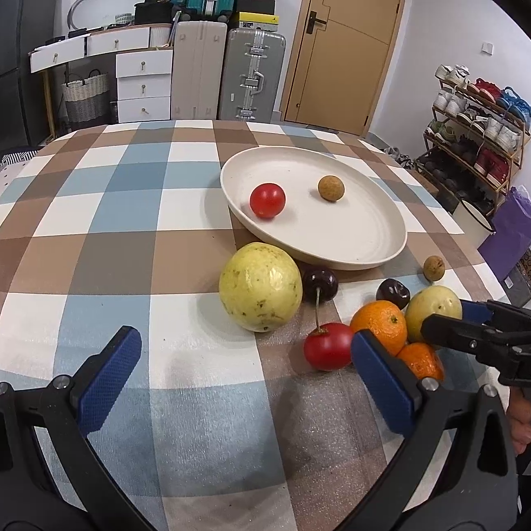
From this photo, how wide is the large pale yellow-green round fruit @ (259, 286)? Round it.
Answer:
Approx. 5 centimeters.
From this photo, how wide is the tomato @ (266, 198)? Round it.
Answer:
Approx. 3 centimeters.
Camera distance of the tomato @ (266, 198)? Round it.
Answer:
Approx. 21 centimeters.
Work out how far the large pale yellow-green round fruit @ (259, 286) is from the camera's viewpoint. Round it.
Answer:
Approx. 13 centimeters.
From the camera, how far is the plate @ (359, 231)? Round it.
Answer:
Approx. 24 centimeters.
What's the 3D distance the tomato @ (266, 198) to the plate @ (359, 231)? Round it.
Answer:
Approx. 11 centimeters.
